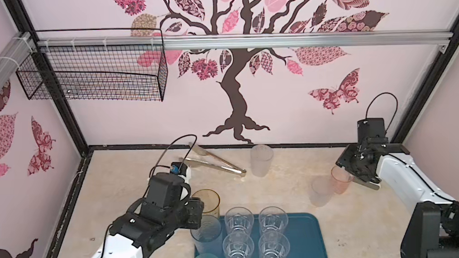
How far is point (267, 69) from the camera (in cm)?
105.0
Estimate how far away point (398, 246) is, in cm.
97.2
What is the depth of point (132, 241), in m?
0.54
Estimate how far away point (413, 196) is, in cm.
59.2
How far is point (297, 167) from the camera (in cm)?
117.3
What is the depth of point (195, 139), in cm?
67.7
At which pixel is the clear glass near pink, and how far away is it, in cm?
(239, 220), 100.8 cm
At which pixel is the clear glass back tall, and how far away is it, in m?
(261, 155), 1.123 m
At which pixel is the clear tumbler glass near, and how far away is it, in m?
(271, 246), 0.942 m
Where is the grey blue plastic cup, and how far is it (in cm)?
(206, 240), 92.6 cm
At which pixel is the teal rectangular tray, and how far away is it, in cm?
(264, 256), 94.0 cm
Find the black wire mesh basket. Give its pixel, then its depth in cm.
(92, 75), 123.2 cm
